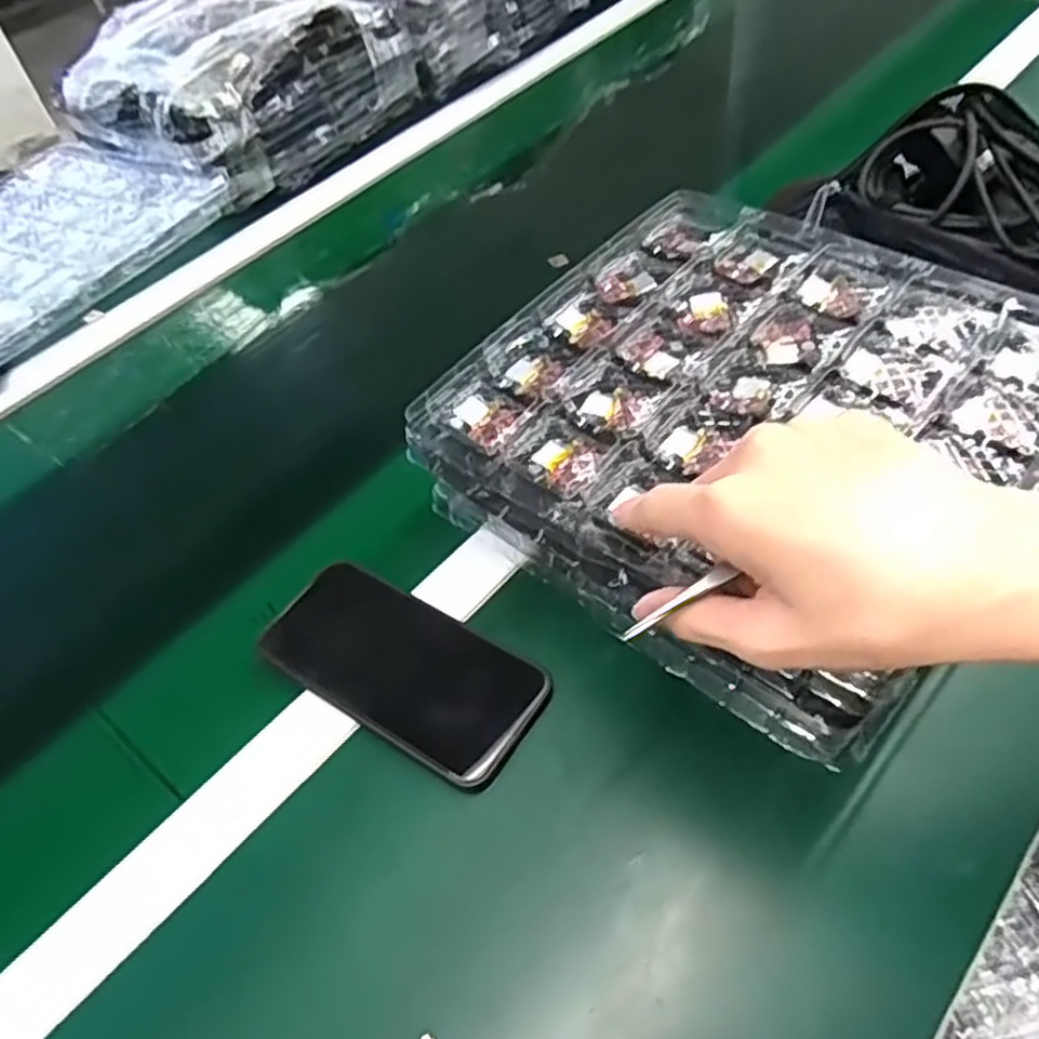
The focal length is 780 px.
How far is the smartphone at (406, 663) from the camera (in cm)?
43.6
